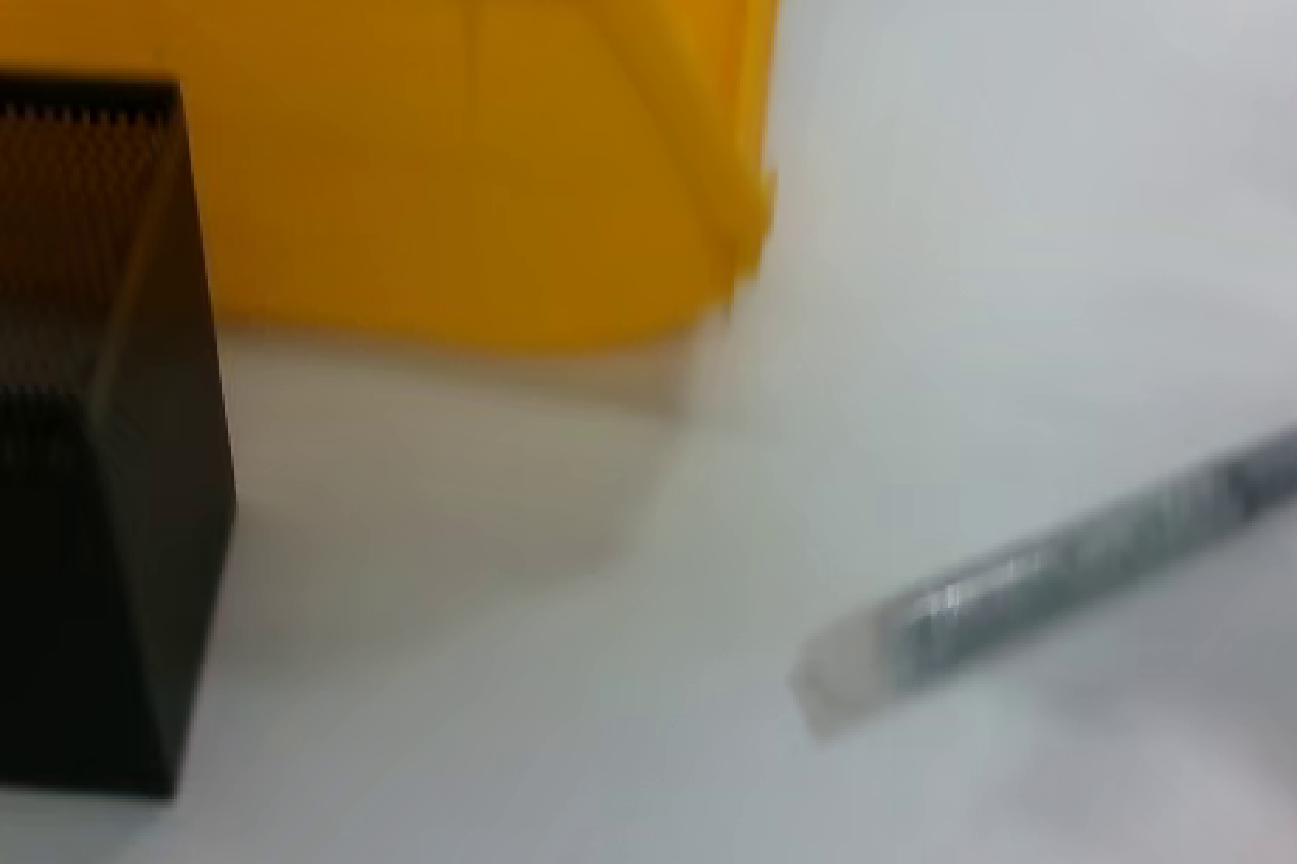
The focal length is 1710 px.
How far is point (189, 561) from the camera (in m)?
0.314
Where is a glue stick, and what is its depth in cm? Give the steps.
Location: (1070, 575)
Edges: (1046, 534), (1082, 610)
Size in pixels = √((1082 - 1046)² + (610 - 534)²) = 84 px
Actual size ≈ 1.6 cm
Distance = focal length × actual size / size in pixels = 1710 × 1.6 / 84 = 32.6 cm
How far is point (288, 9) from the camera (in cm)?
32.8
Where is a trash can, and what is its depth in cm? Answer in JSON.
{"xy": [282, 12], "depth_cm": 32.8}
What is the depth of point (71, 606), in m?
0.278
